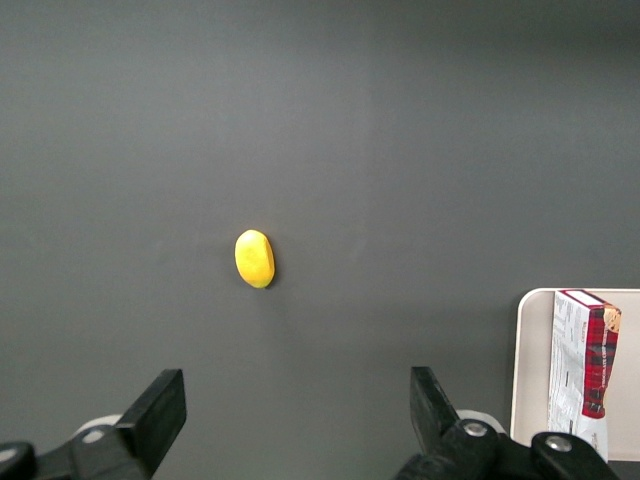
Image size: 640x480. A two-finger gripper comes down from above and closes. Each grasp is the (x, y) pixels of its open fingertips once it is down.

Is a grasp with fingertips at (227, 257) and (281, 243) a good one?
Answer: Yes

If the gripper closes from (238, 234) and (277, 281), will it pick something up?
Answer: Yes

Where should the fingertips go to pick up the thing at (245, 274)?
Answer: [[233, 263], [279, 254]]

